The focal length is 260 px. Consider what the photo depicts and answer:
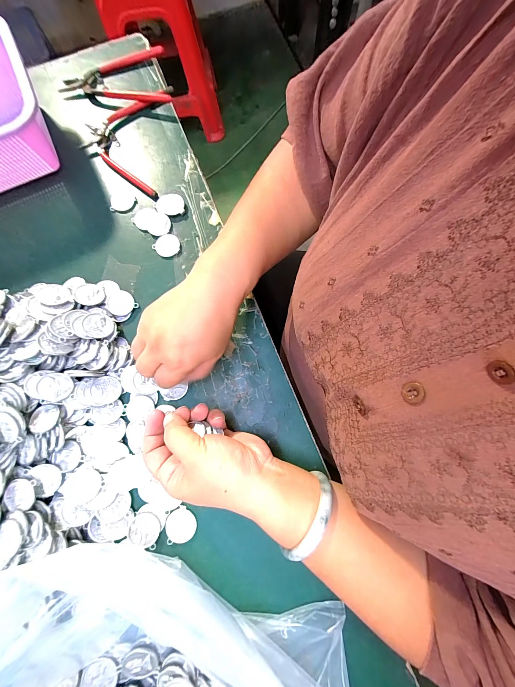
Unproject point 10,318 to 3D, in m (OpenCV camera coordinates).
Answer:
(-0.252, -0.023, 0.281)

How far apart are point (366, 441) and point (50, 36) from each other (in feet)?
6.950

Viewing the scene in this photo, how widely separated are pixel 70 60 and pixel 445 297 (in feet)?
1.976

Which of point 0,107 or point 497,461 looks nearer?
point 497,461

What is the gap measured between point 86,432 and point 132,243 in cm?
22.3

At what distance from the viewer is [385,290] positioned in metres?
0.163

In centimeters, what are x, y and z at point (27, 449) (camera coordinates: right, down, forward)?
(-21.7, 10.2, 25.2)

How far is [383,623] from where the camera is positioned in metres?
0.172

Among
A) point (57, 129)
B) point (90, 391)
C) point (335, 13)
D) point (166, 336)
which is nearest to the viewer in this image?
point (166, 336)

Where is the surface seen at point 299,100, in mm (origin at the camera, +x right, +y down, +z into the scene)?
(39, -213, 238)

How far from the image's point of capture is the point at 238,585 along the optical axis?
0.758 feet

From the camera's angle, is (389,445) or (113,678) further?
(113,678)

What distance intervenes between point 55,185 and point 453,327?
18.69 inches

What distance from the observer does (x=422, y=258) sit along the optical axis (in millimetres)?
147

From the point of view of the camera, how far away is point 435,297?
144 mm

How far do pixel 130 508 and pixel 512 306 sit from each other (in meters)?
0.335

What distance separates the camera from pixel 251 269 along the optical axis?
23.8cm

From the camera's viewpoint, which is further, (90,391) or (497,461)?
(90,391)

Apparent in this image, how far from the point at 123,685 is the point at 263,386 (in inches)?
11.23

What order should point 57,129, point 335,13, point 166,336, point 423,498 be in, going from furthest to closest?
point 335,13 > point 57,129 > point 166,336 > point 423,498

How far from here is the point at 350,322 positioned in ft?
0.592

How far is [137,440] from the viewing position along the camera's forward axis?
0.269m

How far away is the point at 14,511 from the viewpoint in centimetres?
23.3
